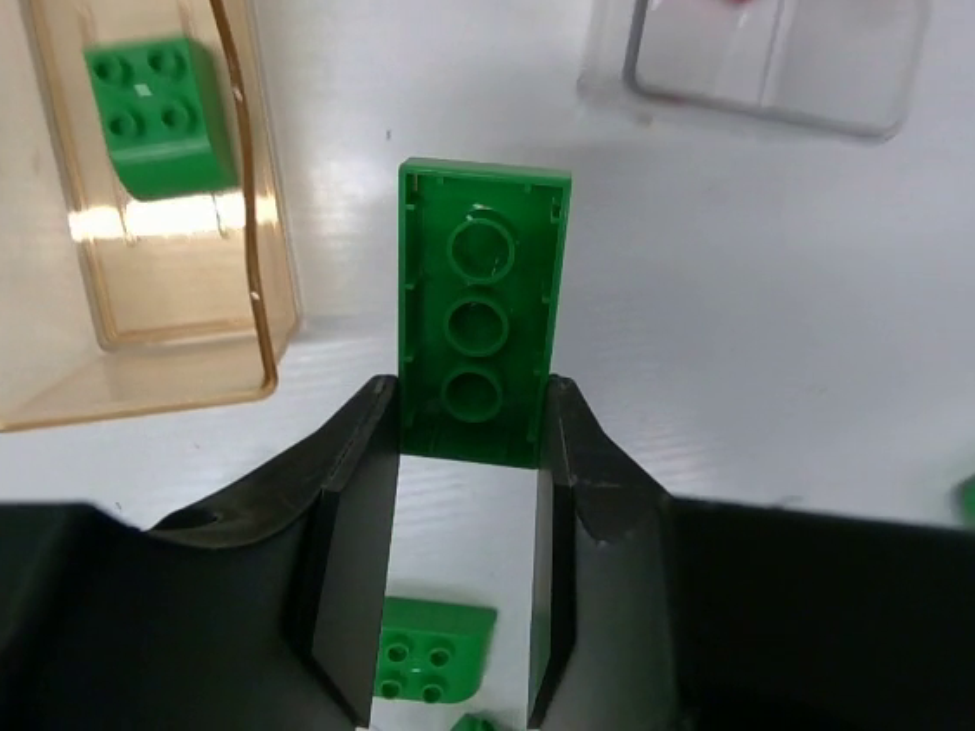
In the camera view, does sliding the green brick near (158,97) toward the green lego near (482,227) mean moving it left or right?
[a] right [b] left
a

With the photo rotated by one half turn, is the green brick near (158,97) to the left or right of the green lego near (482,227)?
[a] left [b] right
b

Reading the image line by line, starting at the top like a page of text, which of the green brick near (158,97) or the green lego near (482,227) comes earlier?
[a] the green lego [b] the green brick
b

